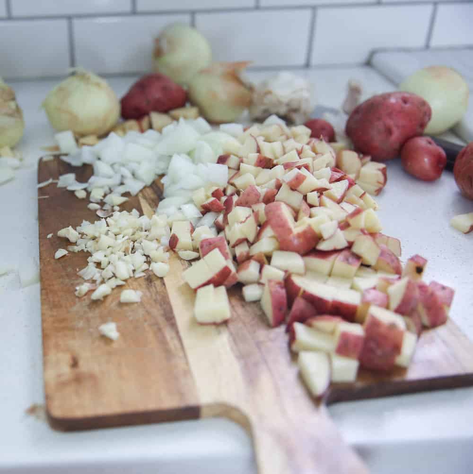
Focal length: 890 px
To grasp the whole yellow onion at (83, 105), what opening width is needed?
about 7.9 cm
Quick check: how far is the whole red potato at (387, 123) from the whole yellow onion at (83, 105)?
about 31.4 cm
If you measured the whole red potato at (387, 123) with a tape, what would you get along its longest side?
about 8.6 cm
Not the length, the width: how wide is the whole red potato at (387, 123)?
about 6.1 cm
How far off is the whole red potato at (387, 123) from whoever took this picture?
about 89.3 cm
